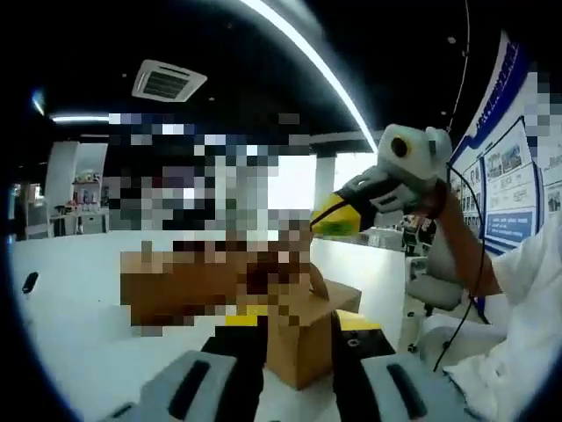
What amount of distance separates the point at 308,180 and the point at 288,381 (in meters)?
5.25

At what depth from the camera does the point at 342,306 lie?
155 millimetres

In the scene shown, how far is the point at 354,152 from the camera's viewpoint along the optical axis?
4.40 metres

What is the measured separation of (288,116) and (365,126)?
4.871 ft

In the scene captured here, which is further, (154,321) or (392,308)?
(392,308)

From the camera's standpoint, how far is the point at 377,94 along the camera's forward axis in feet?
6.87

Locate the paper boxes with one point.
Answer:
(211, 287)

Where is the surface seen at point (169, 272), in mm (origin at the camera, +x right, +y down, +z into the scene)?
(-168, 63, 203)

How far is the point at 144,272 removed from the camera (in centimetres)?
17.2

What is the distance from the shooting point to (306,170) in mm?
5058

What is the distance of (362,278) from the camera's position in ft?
1.46

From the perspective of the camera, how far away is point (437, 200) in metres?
0.20

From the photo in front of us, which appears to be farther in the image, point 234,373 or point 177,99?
point 177,99

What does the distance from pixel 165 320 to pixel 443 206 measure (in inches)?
17.17

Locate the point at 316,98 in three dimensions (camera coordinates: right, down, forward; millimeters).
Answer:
(371, -2081, 2524)

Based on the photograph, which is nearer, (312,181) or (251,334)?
(251,334)

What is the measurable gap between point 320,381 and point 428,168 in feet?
0.82

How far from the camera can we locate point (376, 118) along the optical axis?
9.232 feet
